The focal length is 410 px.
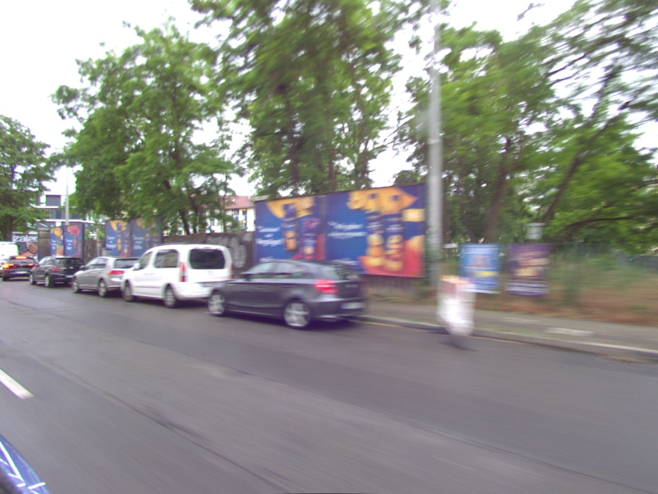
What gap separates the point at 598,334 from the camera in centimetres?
751

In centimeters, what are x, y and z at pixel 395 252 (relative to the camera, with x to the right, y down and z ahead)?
(191, 15, 1179)

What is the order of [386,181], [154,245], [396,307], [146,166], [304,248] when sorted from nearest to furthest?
[396,307] < [304,248] < [146,166] < [154,245] < [386,181]

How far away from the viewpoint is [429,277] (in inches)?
436

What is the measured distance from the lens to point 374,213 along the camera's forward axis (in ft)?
40.2

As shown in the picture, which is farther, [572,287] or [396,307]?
[396,307]

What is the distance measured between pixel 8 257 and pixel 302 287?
30145mm

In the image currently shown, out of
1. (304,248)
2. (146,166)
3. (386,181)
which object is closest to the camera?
(304,248)

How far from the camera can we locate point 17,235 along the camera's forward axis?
45.0 metres

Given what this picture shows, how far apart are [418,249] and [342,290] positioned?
399cm

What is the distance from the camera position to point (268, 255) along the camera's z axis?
15.5 metres

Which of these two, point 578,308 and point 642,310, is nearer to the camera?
point 642,310

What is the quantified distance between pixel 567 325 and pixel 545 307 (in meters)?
0.78

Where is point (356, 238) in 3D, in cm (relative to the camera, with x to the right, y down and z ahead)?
(86, -26, 1269)

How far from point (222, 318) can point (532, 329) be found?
21.8 ft

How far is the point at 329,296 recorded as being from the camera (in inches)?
310

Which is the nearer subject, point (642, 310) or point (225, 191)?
point (642, 310)

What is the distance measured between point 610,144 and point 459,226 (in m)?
7.63

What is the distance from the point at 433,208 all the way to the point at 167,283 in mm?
7608

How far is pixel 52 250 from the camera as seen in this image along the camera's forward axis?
33.0 metres

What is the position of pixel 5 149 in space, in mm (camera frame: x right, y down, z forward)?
(-32511, -9510, 41210)

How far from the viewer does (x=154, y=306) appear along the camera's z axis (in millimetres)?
11880

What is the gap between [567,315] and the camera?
8899mm
